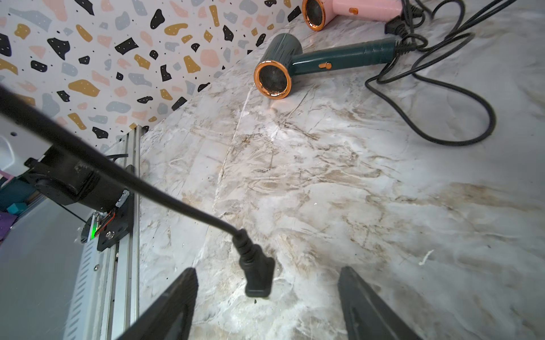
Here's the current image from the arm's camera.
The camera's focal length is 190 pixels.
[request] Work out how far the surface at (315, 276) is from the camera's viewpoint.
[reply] 19.3 cm
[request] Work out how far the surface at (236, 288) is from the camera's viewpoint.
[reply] 21.7 cm
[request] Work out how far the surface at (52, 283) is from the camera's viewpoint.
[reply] 35.5 cm
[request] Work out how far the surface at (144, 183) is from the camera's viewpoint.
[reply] 6.2 cm
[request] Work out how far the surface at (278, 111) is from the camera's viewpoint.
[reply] 36.7 cm
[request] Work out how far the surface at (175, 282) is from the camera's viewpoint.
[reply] 8.1 cm
